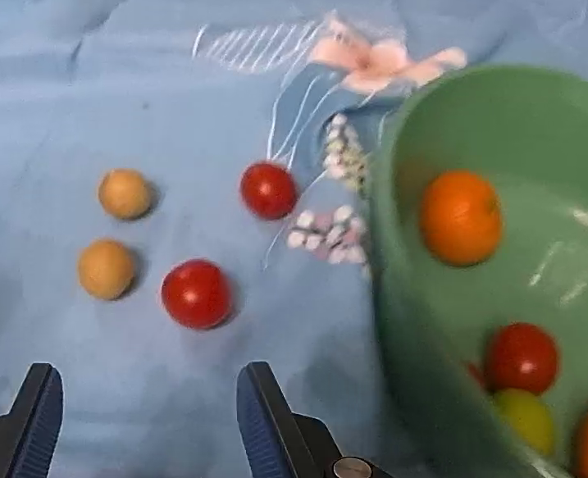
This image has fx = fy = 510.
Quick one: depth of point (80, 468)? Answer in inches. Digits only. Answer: 5.5
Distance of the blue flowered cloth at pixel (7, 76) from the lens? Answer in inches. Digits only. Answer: 12.2
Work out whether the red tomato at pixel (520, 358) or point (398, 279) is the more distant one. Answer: red tomato at pixel (520, 358)
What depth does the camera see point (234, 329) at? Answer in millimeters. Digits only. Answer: 207
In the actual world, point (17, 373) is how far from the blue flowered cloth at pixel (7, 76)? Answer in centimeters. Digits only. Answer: 23.5
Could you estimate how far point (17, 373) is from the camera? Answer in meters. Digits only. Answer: 0.188
